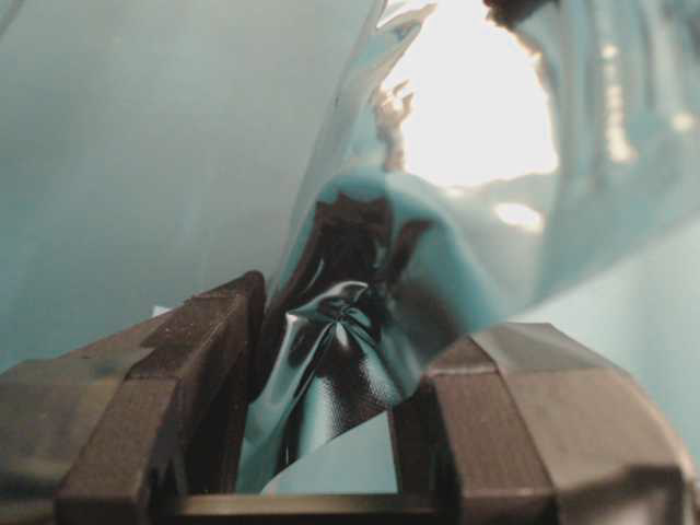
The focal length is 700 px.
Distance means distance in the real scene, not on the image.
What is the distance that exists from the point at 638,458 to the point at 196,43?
0.18m

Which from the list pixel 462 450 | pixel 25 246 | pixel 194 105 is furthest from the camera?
pixel 194 105

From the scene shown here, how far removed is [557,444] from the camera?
0.244 feet

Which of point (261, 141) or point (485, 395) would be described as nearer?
point (485, 395)

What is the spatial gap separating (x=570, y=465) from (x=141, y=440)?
0.04 meters

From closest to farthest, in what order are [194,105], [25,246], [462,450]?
[462,450] → [25,246] → [194,105]

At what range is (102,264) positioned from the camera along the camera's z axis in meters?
0.17

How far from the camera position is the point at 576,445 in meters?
0.07

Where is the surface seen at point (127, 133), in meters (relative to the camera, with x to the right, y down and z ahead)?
(-0.057, -0.034, 0.191)

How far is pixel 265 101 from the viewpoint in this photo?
0.674 ft

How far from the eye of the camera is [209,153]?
0.19 m

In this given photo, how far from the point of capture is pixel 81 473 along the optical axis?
0.07 meters

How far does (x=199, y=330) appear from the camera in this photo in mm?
106

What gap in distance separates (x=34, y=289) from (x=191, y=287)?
0.04 m

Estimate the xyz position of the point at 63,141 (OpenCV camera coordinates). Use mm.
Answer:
(-73, -31, 186)

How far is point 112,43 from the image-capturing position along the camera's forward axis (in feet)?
0.68

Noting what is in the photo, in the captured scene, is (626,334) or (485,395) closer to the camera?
(485,395)

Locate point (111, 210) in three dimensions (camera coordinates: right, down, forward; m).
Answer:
(-0.058, -0.012, 0.178)

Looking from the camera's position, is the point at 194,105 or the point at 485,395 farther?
the point at 194,105

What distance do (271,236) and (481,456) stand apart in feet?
0.39

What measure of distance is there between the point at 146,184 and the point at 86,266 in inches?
1.10

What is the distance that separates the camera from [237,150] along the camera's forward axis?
0.639ft
